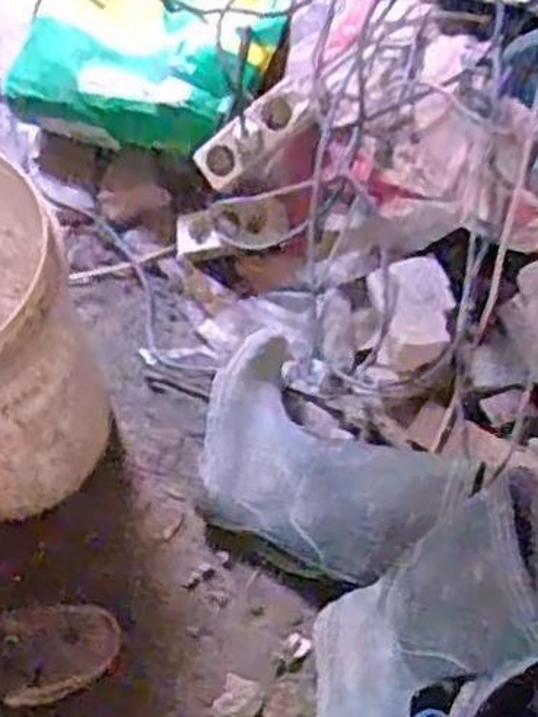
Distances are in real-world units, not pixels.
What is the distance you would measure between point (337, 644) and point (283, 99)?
2.117 feet

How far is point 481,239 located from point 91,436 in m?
0.506

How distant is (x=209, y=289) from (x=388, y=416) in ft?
1.066

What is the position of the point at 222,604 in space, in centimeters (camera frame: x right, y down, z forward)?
(-5.7, 29.8, 112.9)

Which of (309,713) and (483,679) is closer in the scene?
(483,679)

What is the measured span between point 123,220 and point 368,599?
694mm

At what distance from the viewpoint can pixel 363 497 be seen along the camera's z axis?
1.096 meters

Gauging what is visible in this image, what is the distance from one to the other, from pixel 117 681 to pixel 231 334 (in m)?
0.481

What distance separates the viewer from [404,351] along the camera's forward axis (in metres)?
1.113

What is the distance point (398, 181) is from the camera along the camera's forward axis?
3.841 feet

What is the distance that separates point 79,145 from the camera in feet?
4.660

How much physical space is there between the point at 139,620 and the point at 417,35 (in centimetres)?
76.7

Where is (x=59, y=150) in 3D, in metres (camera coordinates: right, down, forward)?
(-0.300, -0.287, 1.444)

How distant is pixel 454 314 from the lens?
1141 mm

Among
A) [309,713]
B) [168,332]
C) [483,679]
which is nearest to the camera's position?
[483,679]

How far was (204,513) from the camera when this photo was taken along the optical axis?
1.189 metres

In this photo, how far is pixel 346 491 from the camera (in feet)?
3.645

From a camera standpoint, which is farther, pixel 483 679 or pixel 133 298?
pixel 133 298

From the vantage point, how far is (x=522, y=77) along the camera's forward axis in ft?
3.711

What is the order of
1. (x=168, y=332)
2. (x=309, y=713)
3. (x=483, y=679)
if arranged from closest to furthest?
(x=483, y=679)
(x=309, y=713)
(x=168, y=332)

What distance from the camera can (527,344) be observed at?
109.0 cm

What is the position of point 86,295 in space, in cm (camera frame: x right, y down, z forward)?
(-26.0, -8.4, 140.4)
